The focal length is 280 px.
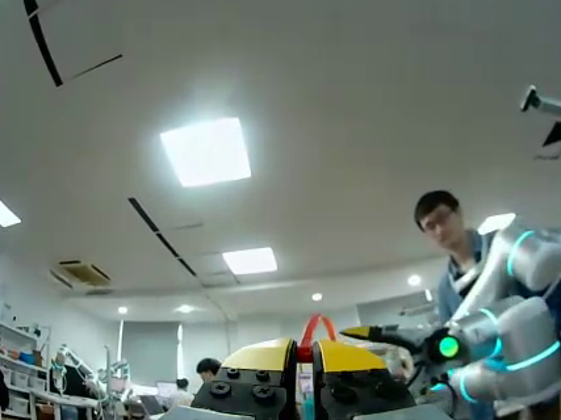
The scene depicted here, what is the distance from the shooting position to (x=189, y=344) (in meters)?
4.866

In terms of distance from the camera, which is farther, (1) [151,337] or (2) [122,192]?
(1) [151,337]

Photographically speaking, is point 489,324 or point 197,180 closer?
point 489,324

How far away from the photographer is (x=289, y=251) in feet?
11.039

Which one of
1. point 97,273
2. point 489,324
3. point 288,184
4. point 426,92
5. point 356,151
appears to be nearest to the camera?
point 489,324

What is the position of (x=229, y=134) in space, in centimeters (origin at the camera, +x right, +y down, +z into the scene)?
(-36.2, -52.4, 187.0)

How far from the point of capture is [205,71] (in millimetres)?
1503

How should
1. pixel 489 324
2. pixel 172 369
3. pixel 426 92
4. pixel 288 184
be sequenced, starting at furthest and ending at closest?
1. pixel 172 369
2. pixel 288 184
3. pixel 426 92
4. pixel 489 324

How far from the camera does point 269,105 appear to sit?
1.758m

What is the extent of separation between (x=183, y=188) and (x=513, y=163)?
3.490 metres

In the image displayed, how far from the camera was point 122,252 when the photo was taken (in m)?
3.041

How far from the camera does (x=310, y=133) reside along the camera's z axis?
6.492ft

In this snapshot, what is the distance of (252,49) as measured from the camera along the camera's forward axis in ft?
4.653

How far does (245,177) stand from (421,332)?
2.015 metres

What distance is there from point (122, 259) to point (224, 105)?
2555mm

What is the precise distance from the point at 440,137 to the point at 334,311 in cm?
408.8

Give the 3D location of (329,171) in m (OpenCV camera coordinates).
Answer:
(0.408, -0.330, 2.320)

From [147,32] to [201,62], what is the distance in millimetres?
397

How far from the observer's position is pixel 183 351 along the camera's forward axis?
477.3 centimetres

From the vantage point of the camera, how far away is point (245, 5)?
118.7cm

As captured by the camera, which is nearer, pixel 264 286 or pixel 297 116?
pixel 297 116

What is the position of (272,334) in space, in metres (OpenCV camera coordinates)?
(-0.185, 2.338, 4.898)

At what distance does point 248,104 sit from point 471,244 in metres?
1.516
